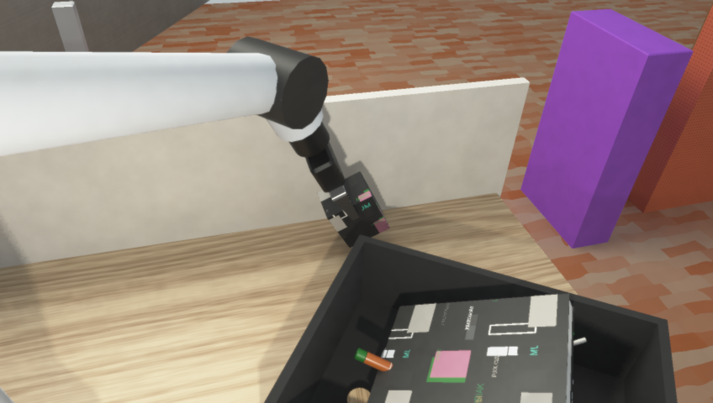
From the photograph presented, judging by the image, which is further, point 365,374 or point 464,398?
point 365,374

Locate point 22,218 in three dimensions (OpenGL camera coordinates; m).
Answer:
(-0.505, -0.026, -0.788)

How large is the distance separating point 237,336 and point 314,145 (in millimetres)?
293

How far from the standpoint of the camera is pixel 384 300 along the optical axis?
78.3 cm

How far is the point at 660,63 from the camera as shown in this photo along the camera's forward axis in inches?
65.53

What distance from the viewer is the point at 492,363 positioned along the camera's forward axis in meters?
0.557

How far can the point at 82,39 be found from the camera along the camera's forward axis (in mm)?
1841

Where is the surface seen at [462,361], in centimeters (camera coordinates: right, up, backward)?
(11.7, -17.7, -57.7)

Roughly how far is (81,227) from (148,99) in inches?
19.69

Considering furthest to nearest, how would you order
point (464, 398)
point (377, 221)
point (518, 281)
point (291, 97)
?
point (377, 221) > point (518, 281) > point (291, 97) > point (464, 398)

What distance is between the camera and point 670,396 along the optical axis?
553mm

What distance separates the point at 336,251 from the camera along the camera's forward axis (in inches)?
34.87

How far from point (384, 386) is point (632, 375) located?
1.087ft

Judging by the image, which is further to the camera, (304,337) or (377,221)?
(377,221)

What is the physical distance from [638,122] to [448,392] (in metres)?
1.595

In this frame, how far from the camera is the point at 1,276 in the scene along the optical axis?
0.815 meters

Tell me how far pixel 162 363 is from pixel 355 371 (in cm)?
25.9

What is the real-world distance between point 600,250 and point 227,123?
1.840 m

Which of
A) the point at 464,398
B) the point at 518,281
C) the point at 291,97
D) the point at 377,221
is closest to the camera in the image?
the point at 464,398

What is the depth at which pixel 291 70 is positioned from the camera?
57.8 cm

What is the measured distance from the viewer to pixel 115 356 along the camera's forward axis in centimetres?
70.9

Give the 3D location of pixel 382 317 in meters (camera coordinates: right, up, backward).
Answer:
(0.038, -0.172, -0.771)
